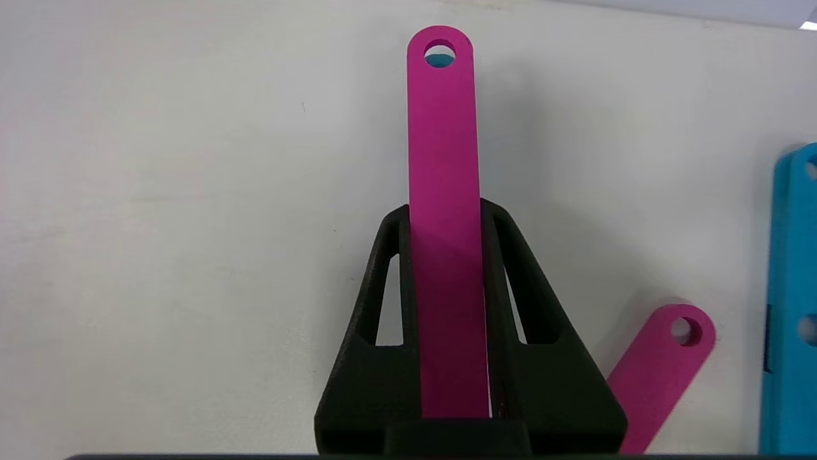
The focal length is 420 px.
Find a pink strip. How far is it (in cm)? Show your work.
Position in the image: (441, 159)
Edge pixels: (408, 225), (480, 221)
Size in the image = sqrt((480 - 408)^2 + (225 - 221)^2) = 72 px
Physical size ≈ 2.1 cm
Distance = focal length * physical size / size in the image = 420 * 2.1 / 72 = 12.2 cm
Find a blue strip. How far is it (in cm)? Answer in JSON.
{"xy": [791, 307], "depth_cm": 12.4}
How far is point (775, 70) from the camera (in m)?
0.144
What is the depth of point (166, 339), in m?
0.151
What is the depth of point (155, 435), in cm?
14.5
